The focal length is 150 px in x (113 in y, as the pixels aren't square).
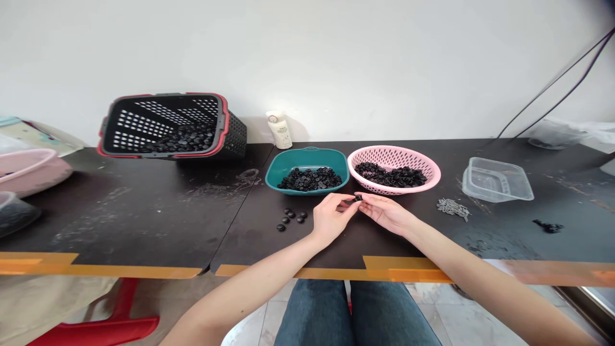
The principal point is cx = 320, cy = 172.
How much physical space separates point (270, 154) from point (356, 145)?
370 mm

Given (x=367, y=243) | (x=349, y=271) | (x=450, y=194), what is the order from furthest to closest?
(x=450, y=194) → (x=367, y=243) → (x=349, y=271)

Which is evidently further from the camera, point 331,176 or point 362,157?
point 362,157

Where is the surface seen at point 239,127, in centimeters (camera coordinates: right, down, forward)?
(-28.5, -21.3, 53.6)

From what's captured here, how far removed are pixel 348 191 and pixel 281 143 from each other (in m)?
0.358

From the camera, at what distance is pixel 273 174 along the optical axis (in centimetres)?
41.7

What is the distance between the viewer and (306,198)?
0.434 meters

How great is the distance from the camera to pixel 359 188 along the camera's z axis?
0.510m

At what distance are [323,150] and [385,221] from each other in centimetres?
32.0

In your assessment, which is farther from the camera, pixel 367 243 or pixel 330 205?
pixel 367 243

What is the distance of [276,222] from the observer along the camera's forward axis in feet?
1.215

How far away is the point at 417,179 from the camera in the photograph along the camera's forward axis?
411 mm

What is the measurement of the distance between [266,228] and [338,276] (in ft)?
0.640

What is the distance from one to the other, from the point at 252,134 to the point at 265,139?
6.2cm

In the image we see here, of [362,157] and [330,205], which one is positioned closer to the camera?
[330,205]

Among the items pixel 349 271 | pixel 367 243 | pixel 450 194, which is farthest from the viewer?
pixel 450 194

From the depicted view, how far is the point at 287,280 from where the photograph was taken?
25.5cm

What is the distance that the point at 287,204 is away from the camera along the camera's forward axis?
415 mm

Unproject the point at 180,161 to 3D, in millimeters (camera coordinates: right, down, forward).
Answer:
(-565, -65, 612)

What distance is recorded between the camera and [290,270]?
25.5 cm

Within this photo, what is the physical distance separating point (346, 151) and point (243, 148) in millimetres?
426

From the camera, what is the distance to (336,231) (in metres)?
0.290

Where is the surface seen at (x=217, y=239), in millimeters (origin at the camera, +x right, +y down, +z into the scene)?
(-234, 200, 344)
